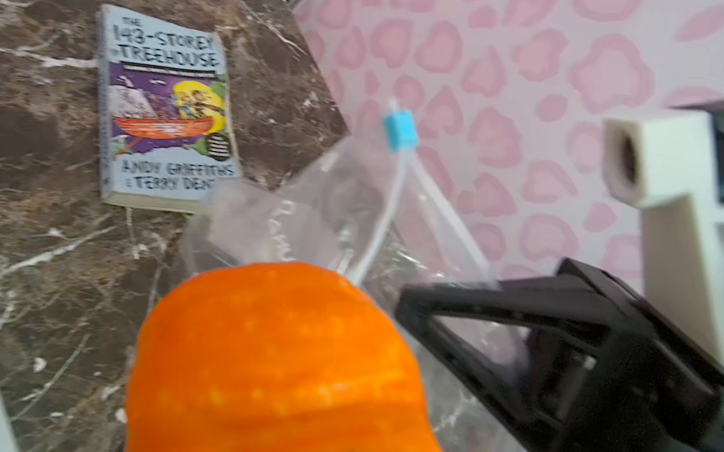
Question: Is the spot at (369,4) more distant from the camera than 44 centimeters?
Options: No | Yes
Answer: Yes

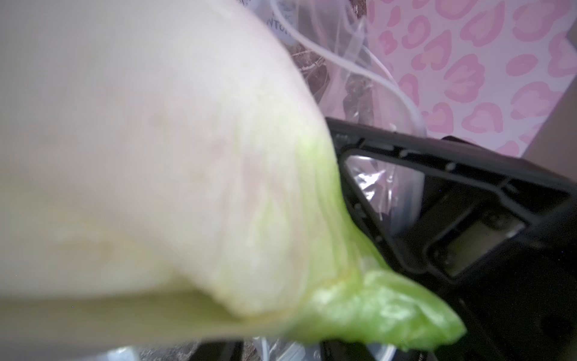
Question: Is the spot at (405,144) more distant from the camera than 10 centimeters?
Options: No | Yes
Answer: No

